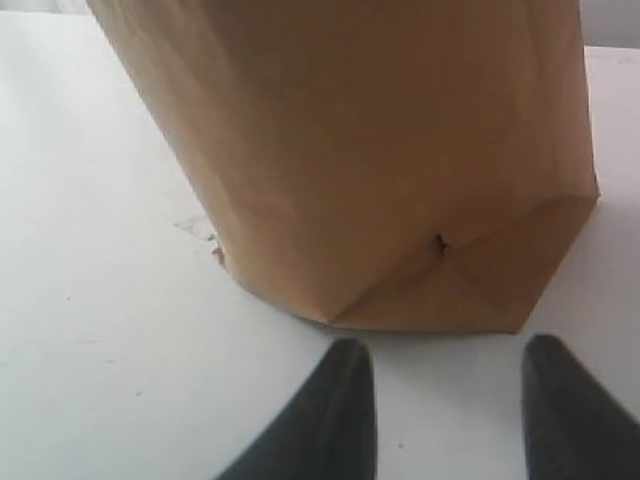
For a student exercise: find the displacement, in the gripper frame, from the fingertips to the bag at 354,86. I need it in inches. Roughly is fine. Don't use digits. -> left by one inch, up by zero inches and forward by eight inches
